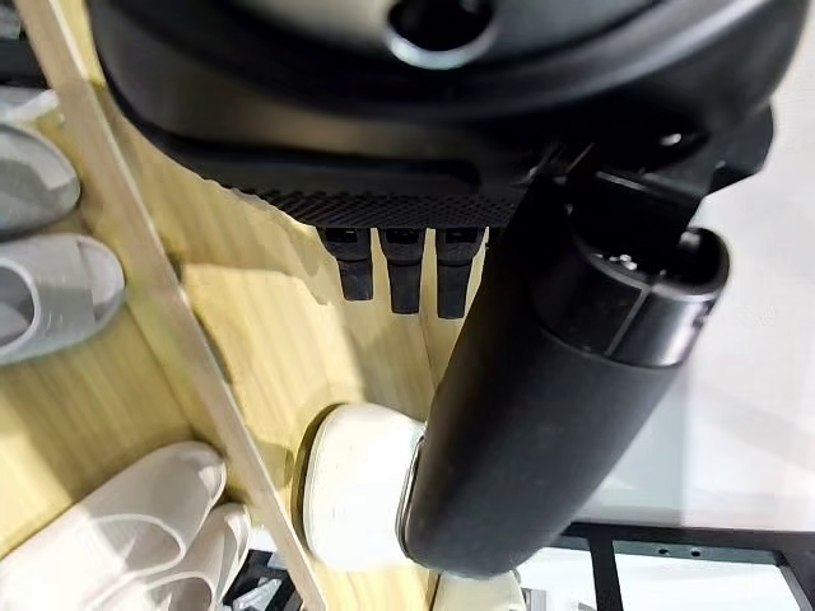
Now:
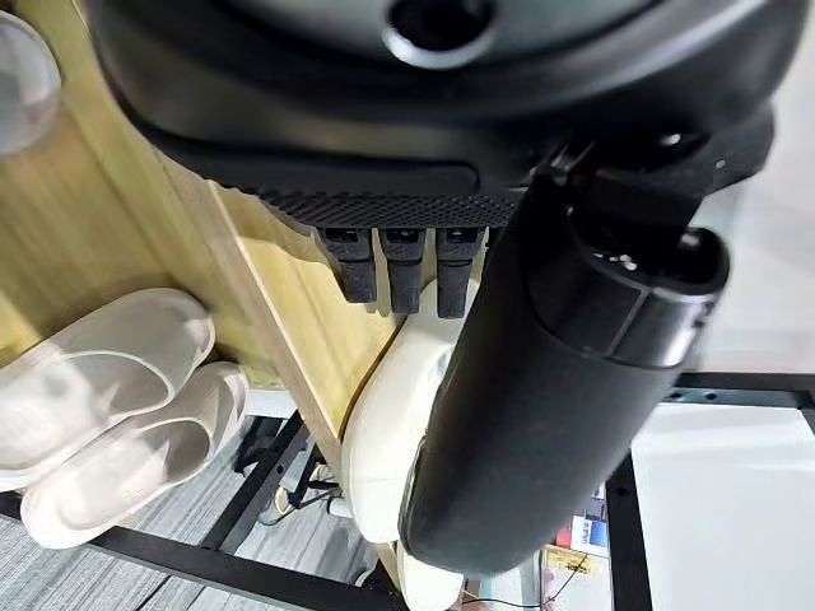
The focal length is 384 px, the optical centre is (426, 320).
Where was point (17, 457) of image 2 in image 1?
out of view
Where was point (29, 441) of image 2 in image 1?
[53, 607]
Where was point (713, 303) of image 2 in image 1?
on the gripper
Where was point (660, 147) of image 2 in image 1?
on the gripper
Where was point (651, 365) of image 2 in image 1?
on the gripper
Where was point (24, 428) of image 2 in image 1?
[50, 595]
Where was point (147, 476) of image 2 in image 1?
out of view
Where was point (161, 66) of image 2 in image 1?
on the gripper
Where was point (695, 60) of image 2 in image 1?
on the gripper
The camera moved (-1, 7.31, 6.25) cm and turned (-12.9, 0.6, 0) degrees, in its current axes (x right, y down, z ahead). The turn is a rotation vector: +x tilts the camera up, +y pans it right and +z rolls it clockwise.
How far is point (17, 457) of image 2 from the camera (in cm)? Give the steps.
In image 1: out of view, so can't triangulate
Depth by eye ≈ 29.1 cm
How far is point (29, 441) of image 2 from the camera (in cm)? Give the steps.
In image 1: (53, 607)
Lens distortion: too large to triangulate
Depth by eye ≈ 29.8 cm
